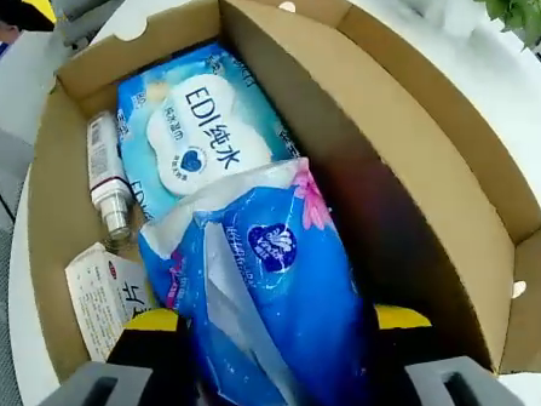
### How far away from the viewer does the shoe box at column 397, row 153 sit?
Depth: 0.097 meters.

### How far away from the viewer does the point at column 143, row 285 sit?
Depth: 0.119 meters.

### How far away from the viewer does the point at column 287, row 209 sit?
Depth: 0.096 meters.

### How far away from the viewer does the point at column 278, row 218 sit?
Depth: 0.094 meters.

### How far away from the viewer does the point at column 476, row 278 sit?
Depth: 0.075 meters.

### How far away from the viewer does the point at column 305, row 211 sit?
Depth: 0.099 meters.

